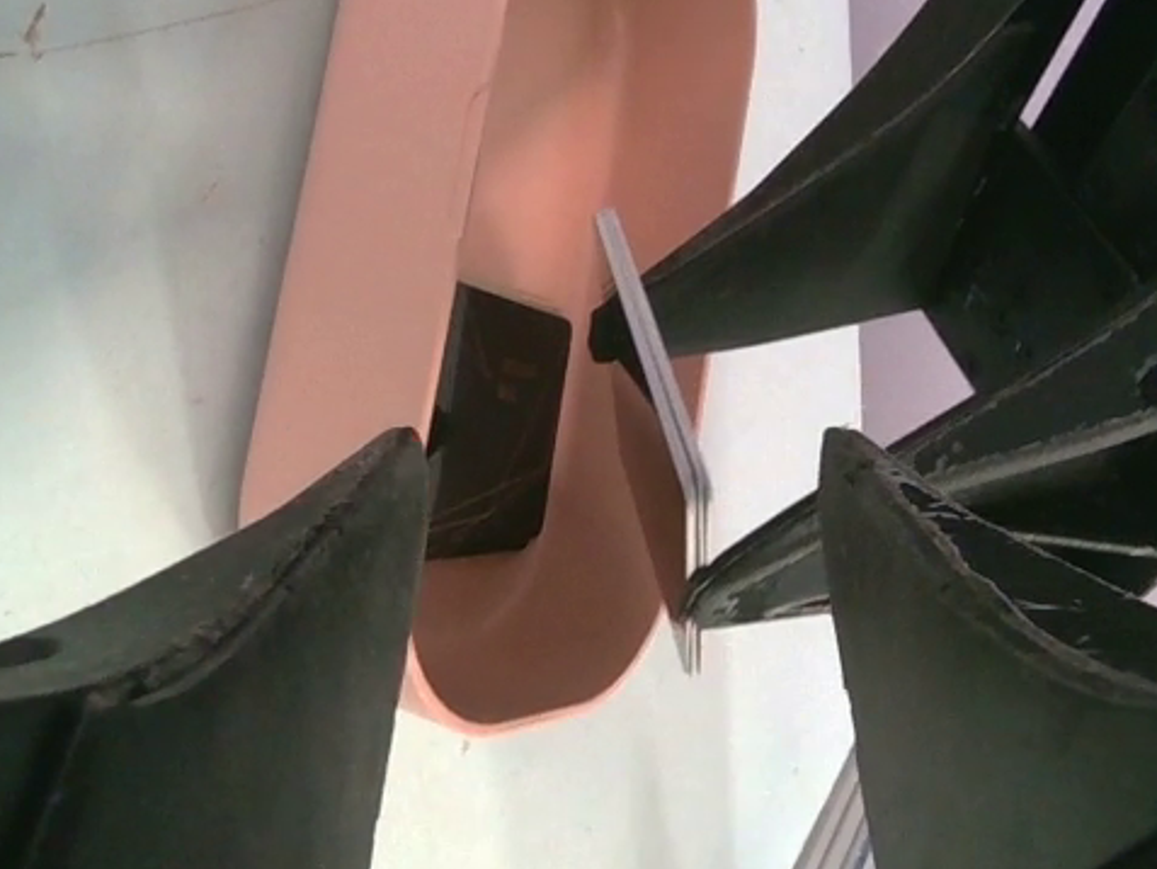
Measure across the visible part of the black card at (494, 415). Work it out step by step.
True size ≈ 5.8 cm
Endpoints: (474, 556), (512, 299)
Size in the image = √((512 − 474)² + (556 − 299)²) = 260 px
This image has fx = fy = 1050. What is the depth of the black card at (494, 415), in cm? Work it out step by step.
Distance from the camera = focal length × true size ÷ size in the image = 1050 × 5.8 ÷ 260 = 23.4 cm
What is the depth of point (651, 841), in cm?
34.3
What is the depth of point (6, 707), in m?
0.049
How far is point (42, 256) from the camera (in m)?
0.150
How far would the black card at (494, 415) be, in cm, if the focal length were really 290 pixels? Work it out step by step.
Distance from the camera = focal length × true size ÷ size in the image = 290 × 5.8 ÷ 260 = 6.5 cm
